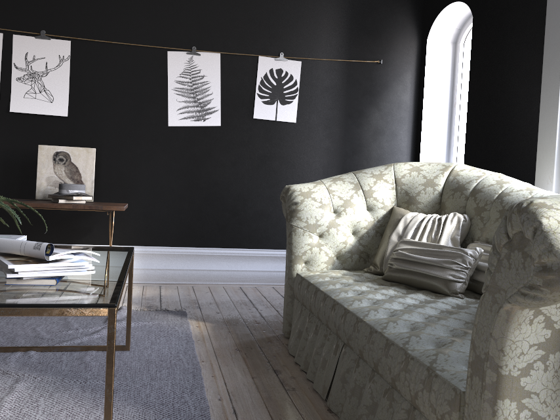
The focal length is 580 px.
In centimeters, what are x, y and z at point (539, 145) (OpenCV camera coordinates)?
(163, -41, 362)

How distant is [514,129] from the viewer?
4117 mm

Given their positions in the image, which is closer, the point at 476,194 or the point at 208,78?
the point at 476,194

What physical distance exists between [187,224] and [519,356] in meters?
4.14

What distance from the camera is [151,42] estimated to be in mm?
5102

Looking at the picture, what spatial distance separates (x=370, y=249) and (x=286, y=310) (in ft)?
2.10

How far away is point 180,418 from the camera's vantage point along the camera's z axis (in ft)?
7.52

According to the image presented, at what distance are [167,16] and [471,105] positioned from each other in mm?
2713

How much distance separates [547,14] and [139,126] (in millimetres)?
3318

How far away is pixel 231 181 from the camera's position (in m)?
5.32

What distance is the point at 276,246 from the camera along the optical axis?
543 centimetres

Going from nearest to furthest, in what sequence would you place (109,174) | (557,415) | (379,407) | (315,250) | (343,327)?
1. (557,415)
2. (379,407)
3. (343,327)
4. (315,250)
5. (109,174)

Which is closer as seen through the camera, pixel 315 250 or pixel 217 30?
pixel 315 250

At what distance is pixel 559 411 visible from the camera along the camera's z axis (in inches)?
54.8

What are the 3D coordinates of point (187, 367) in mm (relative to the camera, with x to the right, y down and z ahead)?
(-463, 785, 2914)

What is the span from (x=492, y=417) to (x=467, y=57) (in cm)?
468

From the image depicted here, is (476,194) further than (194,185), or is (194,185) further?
(194,185)

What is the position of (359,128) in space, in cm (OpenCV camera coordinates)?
(76, -78, 554)

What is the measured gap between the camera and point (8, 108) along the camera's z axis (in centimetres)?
489

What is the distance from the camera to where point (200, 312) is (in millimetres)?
4136

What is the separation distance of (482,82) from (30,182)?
150 inches

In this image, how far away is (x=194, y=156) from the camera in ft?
17.2

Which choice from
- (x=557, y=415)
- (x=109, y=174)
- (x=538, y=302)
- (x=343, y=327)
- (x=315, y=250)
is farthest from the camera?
(x=109, y=174)
